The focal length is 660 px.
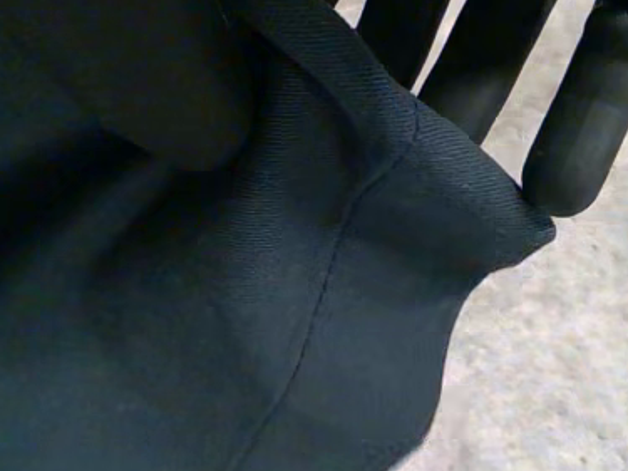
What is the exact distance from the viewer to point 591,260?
0.601 metres

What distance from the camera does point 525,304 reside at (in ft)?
2.056

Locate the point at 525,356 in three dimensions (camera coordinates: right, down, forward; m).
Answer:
(0.201, 0.114, 0.625)

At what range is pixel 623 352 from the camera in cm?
58.6

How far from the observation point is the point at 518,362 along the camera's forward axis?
627 millimetres

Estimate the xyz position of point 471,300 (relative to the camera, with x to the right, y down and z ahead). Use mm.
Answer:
(156, 64, 651)

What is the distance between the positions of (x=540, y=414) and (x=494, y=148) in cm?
25.9

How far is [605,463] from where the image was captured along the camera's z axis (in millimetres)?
589

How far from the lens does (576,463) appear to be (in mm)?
600

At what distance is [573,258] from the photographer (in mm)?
609

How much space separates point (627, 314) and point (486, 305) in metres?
0.128

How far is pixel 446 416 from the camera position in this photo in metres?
0.655

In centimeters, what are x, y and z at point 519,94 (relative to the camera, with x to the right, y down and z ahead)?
(20.5, -14.0, 63.9)

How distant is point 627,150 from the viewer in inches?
23.31
